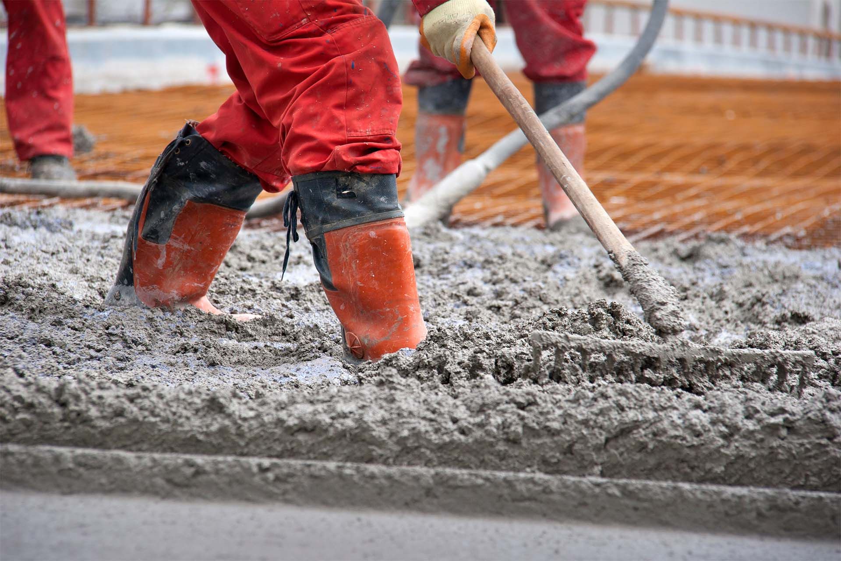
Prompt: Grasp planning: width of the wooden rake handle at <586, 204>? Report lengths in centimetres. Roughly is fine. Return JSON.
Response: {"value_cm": 3}

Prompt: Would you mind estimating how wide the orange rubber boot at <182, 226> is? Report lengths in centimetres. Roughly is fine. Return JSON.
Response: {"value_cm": 18}

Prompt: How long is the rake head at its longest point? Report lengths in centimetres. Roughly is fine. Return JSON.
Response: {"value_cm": 40}

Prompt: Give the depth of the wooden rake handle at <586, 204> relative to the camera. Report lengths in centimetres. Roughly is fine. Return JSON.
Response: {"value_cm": 184}

